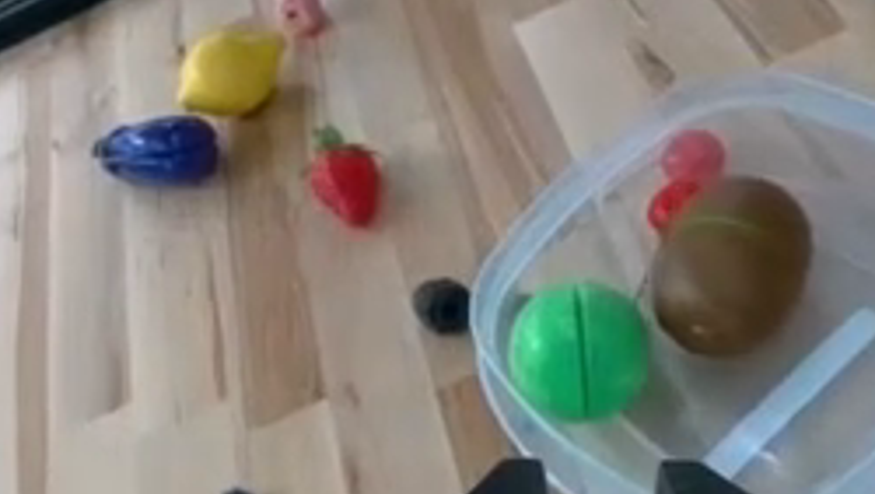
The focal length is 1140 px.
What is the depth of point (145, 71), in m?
0.649
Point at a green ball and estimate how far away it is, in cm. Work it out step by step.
Pixel: (575, 345)
Edge pixels: (509, 352), (649, 352)
Size in pixels = 649 − 509 = 140 px
Physical size ≈ 4.7 cm
Depth = focal length × physical size / size in pixels = 1140 × 4.7 / 140 = 38.3 cm
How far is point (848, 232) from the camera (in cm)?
42.8
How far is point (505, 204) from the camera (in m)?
0.495
